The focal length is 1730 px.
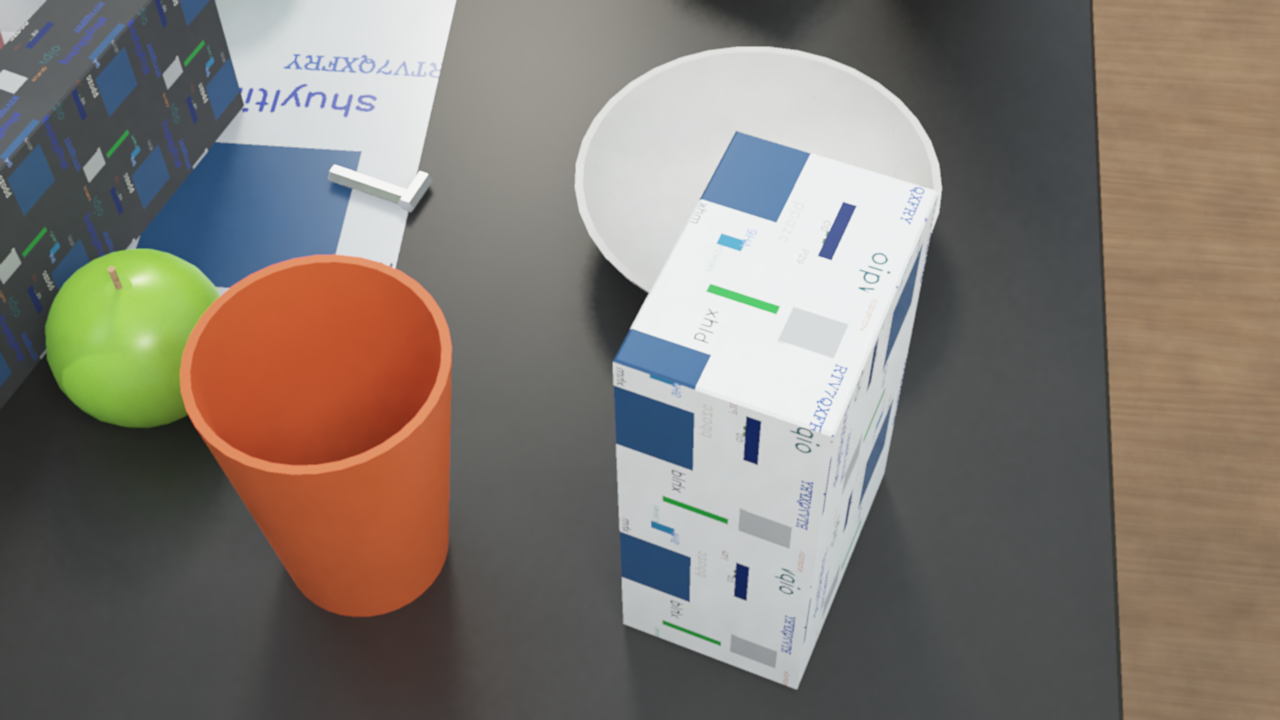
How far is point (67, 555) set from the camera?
1.993 ft

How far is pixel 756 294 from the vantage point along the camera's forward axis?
18.75 inches

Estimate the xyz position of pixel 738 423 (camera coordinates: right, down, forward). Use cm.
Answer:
(2.6, 1.7, 46.3)

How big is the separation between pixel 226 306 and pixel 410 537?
0.094 metres

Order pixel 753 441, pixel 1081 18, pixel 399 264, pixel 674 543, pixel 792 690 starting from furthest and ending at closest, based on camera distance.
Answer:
pixel 1081 18 > pixel 399 264 > pixel 792 690 > pixel 674 543 > pixel 753 441

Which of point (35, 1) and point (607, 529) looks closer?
point (607, 529)

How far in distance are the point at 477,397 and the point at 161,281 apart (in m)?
0.121

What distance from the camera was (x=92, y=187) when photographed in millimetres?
649

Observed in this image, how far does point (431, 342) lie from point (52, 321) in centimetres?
15.6

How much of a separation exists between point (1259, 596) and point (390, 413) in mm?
1044

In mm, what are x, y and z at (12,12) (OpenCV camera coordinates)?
(-278, -154, 767)

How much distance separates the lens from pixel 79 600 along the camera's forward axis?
0.597 m

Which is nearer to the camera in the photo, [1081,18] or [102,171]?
[102,171]

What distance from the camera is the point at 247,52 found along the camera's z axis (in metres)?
0.751

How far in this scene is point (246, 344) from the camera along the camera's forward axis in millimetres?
548

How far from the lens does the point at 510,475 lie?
625 millimetres

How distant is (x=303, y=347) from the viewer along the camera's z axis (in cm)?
56.5
